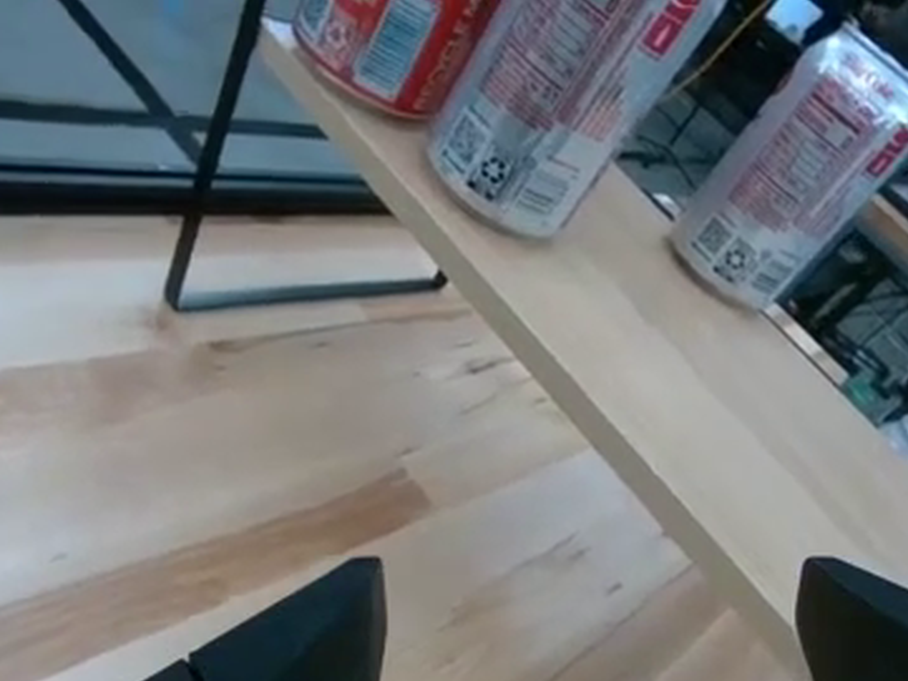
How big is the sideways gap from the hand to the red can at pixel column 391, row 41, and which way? Left by 5.6 centimetres
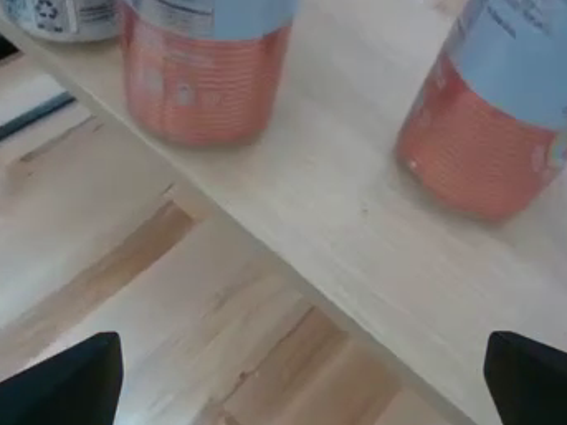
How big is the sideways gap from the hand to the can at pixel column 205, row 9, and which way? Left by 2.6 centimetres
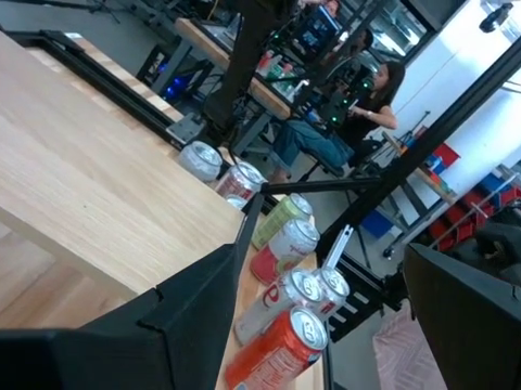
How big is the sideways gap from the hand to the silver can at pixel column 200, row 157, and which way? Left by 13.0 centimetres
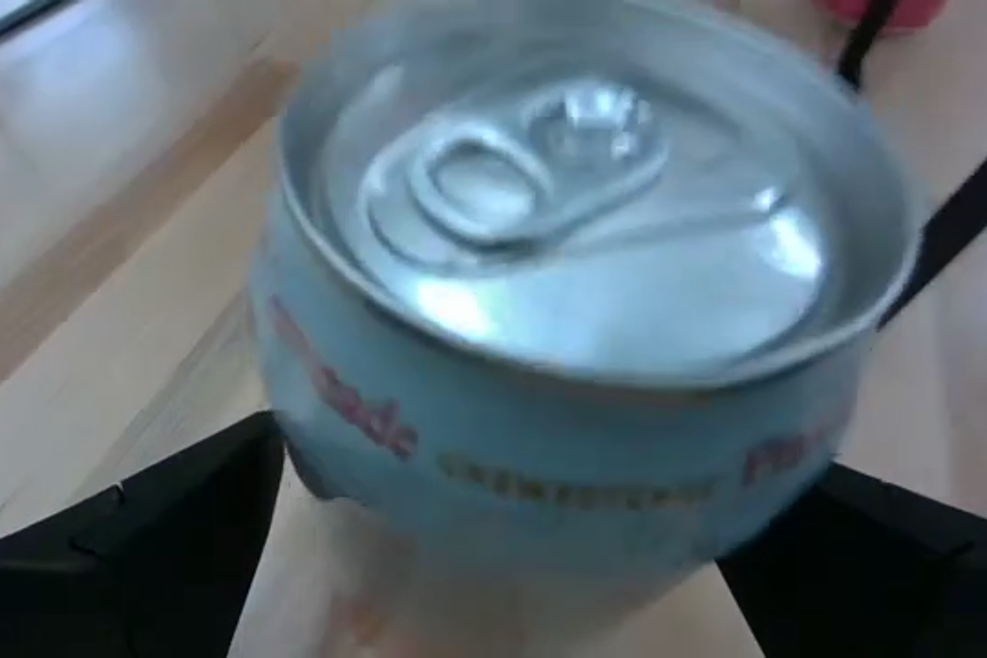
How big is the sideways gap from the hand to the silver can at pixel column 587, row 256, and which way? Right by 1.1 centimetres
